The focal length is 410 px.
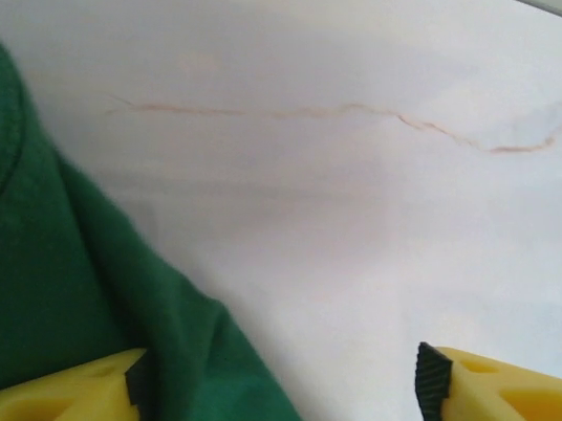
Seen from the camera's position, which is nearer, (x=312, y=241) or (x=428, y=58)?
(x=312, y=241)

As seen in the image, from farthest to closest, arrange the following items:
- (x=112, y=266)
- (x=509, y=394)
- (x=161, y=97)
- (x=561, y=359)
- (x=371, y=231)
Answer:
(x=561, y=359) > (x=371, y=231) > (x=161, y=97) > (x=112, y=266) > (x=509, y=394)

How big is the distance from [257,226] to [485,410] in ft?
0.248

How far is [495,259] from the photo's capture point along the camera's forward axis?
0.160 m

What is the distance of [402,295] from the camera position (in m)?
0.141

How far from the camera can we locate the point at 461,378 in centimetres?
7.2

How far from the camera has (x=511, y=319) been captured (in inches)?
6.39

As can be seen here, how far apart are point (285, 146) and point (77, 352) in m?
0.078

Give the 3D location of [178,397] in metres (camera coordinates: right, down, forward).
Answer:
(-0.023, 0.041, 0.090)

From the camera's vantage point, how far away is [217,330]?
0.344 ft

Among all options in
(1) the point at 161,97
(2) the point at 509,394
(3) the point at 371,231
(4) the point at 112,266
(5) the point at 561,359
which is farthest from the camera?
(5) the point at 561,359

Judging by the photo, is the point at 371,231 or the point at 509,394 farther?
the point at 371,231

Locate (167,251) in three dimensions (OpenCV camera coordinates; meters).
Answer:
(-0.031, 0.011, 0.111)

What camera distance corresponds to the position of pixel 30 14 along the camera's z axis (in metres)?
0.101

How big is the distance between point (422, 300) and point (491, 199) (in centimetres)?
5.1

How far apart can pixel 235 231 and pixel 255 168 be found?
0.020 meters

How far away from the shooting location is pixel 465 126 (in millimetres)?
158

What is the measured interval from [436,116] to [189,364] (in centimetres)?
12.1

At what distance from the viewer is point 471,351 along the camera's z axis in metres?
0.153

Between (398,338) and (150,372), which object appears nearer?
(150,372)

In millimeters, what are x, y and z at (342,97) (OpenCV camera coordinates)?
(20, -37, 136)

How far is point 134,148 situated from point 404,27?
10.4 cm

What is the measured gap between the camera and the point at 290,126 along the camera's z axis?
0.420 ft
